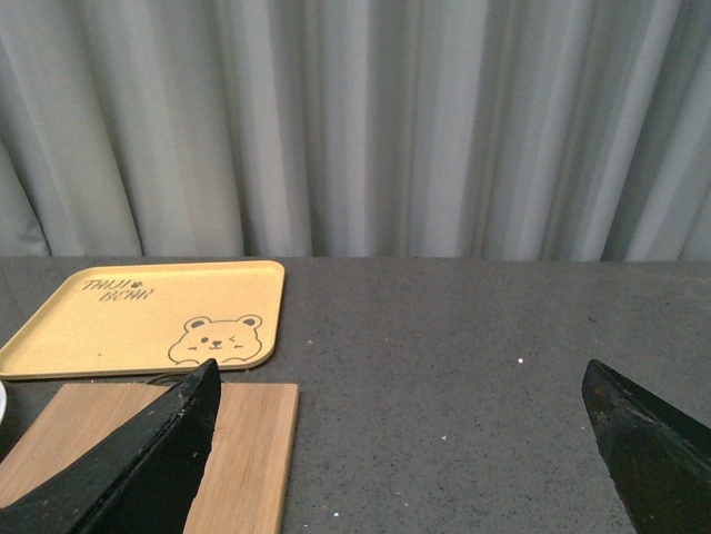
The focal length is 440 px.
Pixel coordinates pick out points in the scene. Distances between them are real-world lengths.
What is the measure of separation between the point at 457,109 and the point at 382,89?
105 millimetres

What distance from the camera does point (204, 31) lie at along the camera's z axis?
55.5 cm

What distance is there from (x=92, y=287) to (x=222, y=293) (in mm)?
191

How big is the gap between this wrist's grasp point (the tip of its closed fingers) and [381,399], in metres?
0.359

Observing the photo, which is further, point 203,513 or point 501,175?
point 501,175

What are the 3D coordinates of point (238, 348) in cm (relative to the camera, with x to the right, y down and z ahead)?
(-13.5, 8.8, 50.8)

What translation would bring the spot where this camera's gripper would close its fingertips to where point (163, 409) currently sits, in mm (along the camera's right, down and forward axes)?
(-43, 2, -21)

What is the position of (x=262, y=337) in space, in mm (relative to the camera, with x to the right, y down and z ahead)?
(-110, 77, 523)

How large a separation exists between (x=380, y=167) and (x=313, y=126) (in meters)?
0.115

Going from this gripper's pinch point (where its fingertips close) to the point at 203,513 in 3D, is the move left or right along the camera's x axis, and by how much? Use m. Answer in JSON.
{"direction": "left", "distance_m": 0.121}

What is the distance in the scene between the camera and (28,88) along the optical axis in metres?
0.554

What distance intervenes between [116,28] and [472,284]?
57.2cm

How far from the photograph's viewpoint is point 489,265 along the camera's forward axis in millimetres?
687

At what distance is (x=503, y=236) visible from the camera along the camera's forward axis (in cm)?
71.4

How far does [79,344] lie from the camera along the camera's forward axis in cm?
52.0

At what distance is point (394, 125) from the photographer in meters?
0.644

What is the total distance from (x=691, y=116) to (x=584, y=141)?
5.03 inches

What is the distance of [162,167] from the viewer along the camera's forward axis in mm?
627

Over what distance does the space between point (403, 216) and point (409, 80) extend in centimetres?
20.3

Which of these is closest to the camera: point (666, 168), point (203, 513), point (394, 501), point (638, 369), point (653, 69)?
point (203, 513)

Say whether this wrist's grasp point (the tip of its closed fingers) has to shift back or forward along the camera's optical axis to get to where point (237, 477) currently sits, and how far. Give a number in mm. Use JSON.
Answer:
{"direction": "forward", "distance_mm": 246}

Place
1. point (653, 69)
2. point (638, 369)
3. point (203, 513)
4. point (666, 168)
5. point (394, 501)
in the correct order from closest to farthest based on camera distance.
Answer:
1. point (203, 513)
2. point (394, 501)
3. point (638, 369)
4. point (653, 69)
5. point (666, 168)

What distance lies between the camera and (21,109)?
590mm

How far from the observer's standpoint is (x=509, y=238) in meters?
0.708

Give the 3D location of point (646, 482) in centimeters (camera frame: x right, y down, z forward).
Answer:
(5.3, 3.9, 8.1)

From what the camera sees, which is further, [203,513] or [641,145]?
[641,145]

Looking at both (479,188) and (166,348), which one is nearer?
(166,348)
